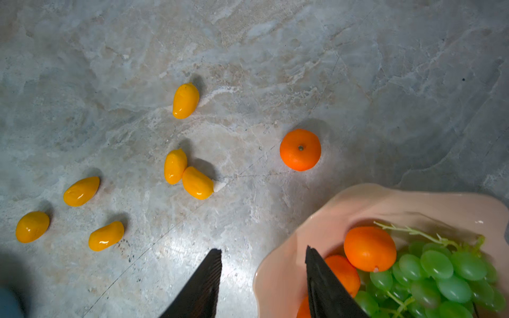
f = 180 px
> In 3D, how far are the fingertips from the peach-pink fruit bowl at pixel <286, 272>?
0.09 m
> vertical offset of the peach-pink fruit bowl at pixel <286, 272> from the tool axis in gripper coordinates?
0.08 m down
